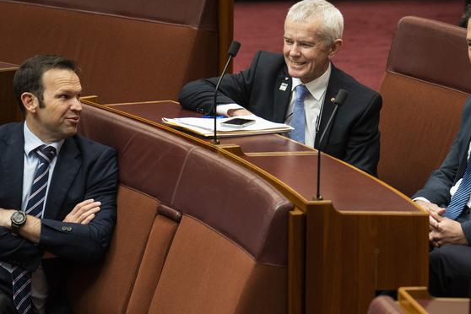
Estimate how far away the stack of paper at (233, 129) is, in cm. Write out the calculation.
Edge pixels: (162, 118), (291, 129)
True span across the line of sight ~ 36.0 cm
Apparent span = sqrt((291 - 162)**2 + (129 - 118)**2) = 129 px
Focal length ~ 5030 px
Depth = focal length * true span / apparent span = 5030 * 36.0 / 129 = 1403.7 cm
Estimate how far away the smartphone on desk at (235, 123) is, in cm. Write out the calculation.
Edge pixels: (221, 122), (254, 122)
True span across the line of sight ~ 9.3 cm
Apparent span = 254 - 221 = 33 px
Depth = focal length * true span / apparent span = 5030 * 9.3 / 33 = 1417.5 cm
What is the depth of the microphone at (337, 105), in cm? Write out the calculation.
Edge pixels: (341, 89), (315, 198)
True span across the line of sight ~ 30.1 cm
Apparent span = sqrt((341 - 315)**2 + (198 - 89)**2) = 112 px
Depth = focal length * true span / apparent span = 5030 * 30.1 / 112 = 1351.8 cm
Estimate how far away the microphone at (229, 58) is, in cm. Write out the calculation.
Edge pixels: (235, 41), (213, 141)
True span across the line of sight ~ 28.5 cm
Apparent span = sqrt((235 - 213)**2 + (141 - 41)**2) = 102 px
Depth = focal length * true span / apparent span = 5030 * 28.5 / 102 = 1405.4 cm
